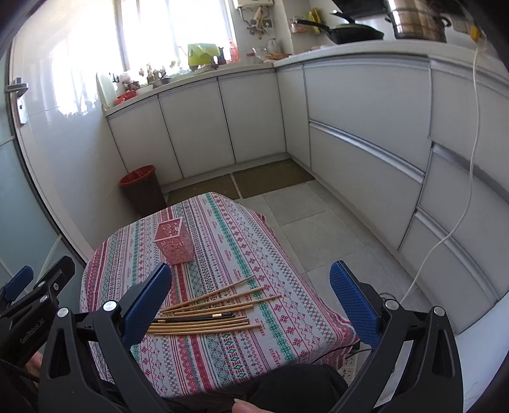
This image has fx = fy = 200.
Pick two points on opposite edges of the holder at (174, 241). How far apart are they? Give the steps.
True span ≈ 12.5 cm
Opposite edges: (164, 220), (183, 263)
Span in pixels = √((183 - 164)² + (263 - 220)²) = 47 px
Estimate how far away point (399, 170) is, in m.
0.484
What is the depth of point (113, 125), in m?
1.007
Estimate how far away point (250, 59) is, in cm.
141.1
